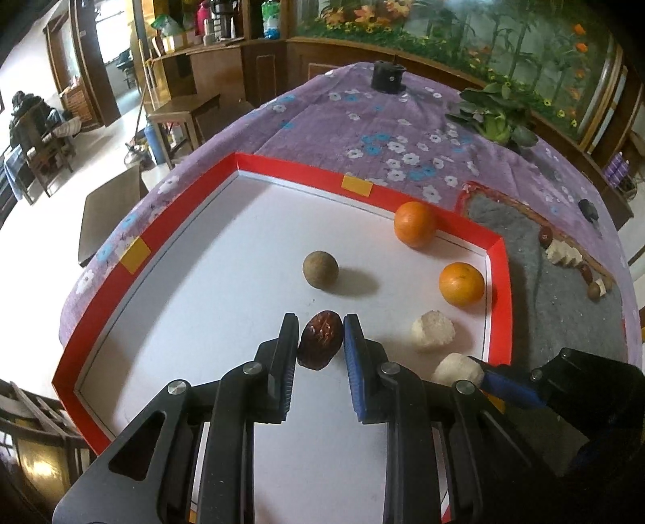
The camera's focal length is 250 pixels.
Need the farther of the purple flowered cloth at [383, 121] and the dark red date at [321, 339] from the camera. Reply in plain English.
The purple flowered cloth lies farther out.
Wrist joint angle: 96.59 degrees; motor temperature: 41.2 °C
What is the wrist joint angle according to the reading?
96.59 degrees
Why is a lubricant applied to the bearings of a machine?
It reduces friction and wear between the moving parts.
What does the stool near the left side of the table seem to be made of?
The stool seems to be made of wood.
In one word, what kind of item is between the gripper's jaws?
Date
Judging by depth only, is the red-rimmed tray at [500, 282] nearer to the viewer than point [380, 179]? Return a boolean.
true
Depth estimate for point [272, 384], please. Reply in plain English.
74 mm, roughly.
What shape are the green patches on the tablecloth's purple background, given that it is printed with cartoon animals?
It's printed with flowers, not cartoon animals.
